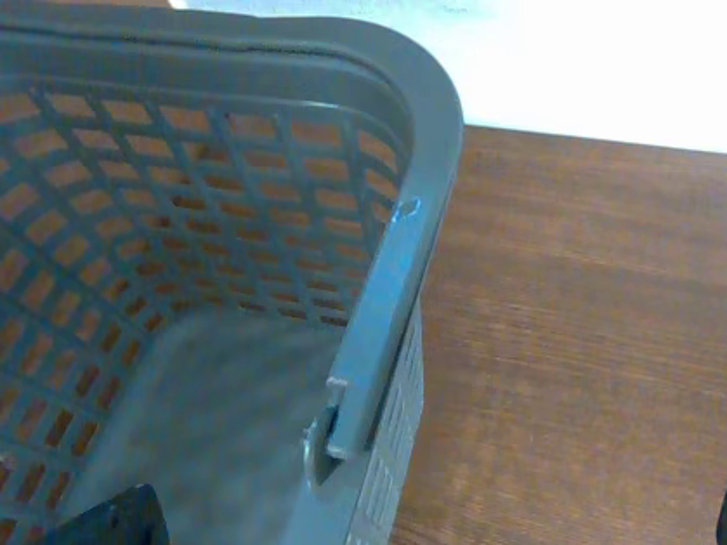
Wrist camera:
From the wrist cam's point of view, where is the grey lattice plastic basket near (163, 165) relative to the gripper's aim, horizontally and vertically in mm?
168 left / 4 up
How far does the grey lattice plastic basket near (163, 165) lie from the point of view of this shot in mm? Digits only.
334
